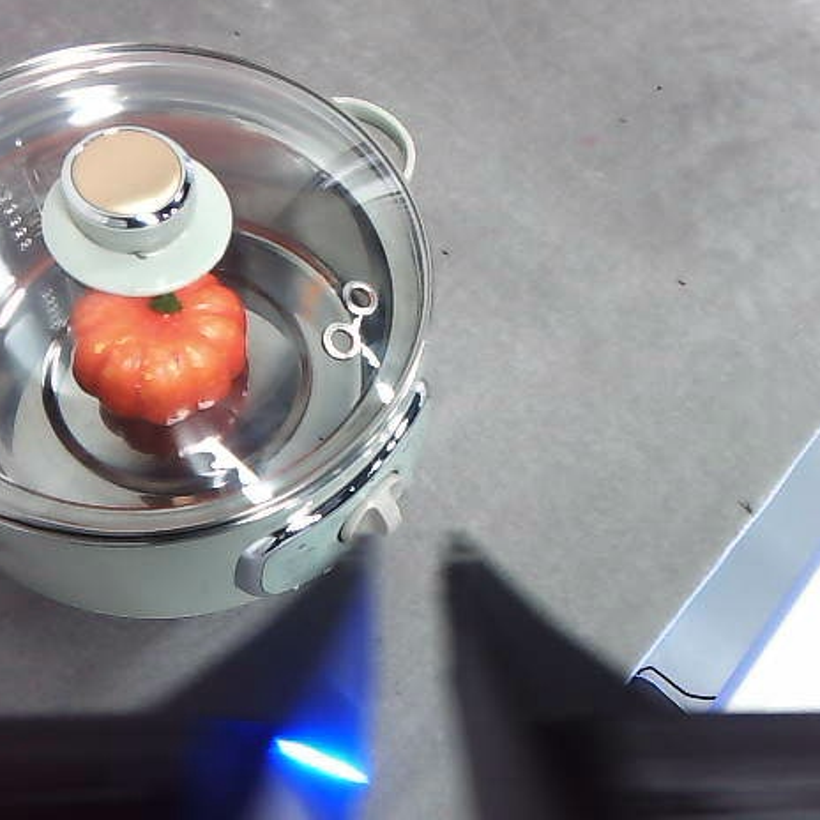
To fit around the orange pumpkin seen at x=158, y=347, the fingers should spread 5.3cm.
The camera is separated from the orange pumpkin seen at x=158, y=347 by 36.4cm.
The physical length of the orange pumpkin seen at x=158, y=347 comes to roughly 7.9cm.
